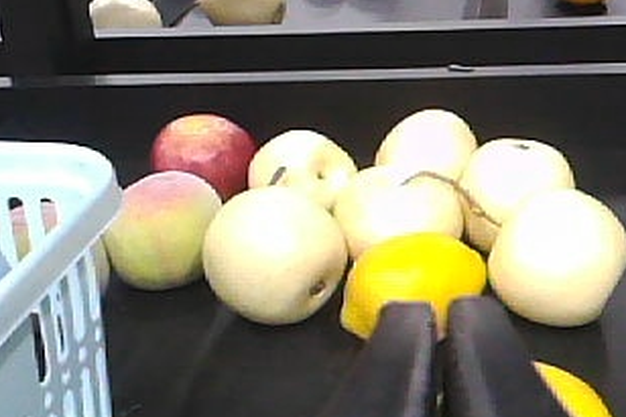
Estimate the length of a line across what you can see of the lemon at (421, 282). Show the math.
Physical size ≈ 8.3 cm
Edges: (346, 287), (486, 279)
Size in the image = √((486 − 346)² + (287 − 279)²) = 140 px
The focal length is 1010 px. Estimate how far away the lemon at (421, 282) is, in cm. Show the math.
Distance = focal length × physical size / size in the image = 1010 × 8.3 / 140 = 59.9 cm
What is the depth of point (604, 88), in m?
0.815
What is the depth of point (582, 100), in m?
0.820
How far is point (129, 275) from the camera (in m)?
0.647
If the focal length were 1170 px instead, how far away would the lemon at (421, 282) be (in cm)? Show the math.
Distance = focal length × physical size / size in the image = 1170 × 8.3 / 140 = 69.4 cm
